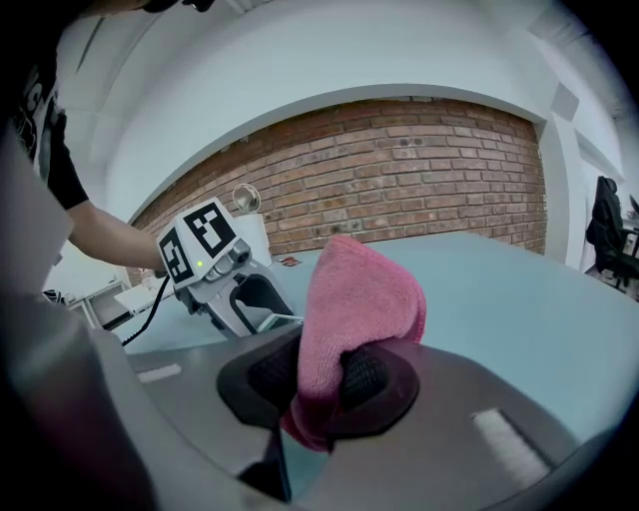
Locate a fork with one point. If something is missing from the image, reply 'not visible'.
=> not visible
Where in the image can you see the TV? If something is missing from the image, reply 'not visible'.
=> not visible
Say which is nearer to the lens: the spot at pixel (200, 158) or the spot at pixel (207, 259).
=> spot at pixel (207, 259)
